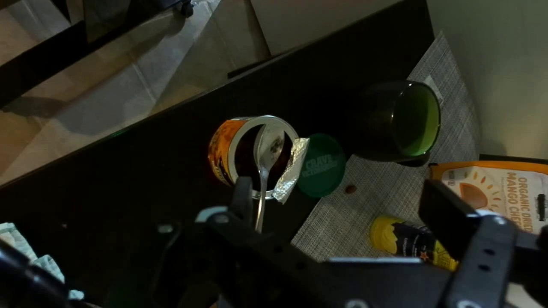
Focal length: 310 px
Give a pixel on a green lid, and its distance along the optical axis in centimeters.
(323, 164), 43.2 centimeters

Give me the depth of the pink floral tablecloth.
not in this picture

How far is the spot at (258, 16) away from the spot at (176, 72)?
37.4 centimeters

